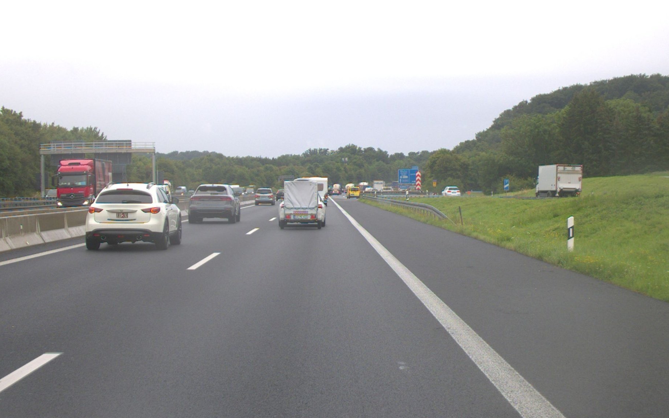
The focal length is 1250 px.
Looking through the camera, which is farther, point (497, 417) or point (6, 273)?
point (6, 273)

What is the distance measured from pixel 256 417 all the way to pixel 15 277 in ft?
44.0

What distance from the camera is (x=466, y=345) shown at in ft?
39.8

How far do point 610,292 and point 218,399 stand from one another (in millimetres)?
10733

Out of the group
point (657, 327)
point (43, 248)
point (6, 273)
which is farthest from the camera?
point (43, 248)

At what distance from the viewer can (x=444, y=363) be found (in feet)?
36.1

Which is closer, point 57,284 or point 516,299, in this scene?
point 516,299

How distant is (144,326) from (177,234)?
54.6 ft

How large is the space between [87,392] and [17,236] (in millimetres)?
20672

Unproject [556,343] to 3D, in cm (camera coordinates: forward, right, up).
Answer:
(1265, 224, -135)

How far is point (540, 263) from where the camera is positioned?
25.6 metres

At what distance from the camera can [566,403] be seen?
8.96 metres

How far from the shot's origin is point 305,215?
149 feet

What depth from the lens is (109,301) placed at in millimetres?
16651

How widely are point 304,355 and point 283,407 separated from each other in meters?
2.70

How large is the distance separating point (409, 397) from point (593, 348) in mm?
3537

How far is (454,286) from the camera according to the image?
19533 millimetres

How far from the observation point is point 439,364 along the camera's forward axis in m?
10.9

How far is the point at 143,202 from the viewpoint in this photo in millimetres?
29291

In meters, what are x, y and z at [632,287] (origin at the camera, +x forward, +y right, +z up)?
(19.78, 4.72, -1.24)

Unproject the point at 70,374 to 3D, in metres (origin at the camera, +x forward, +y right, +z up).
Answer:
(10.12, -2.13, -1.33)

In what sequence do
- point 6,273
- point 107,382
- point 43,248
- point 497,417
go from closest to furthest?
point 497,417
point 107,382
point 6,273
point 43,248
